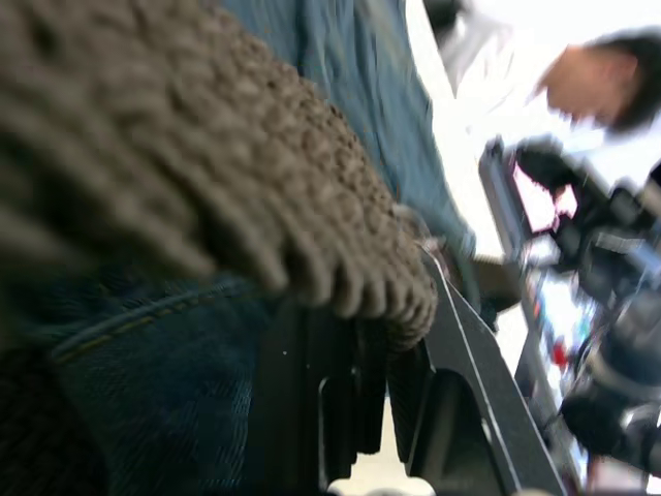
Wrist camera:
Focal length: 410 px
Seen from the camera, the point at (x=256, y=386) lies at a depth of 2.4in.
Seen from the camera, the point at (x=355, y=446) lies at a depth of 2.5in.
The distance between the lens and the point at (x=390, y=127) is 12.9in.
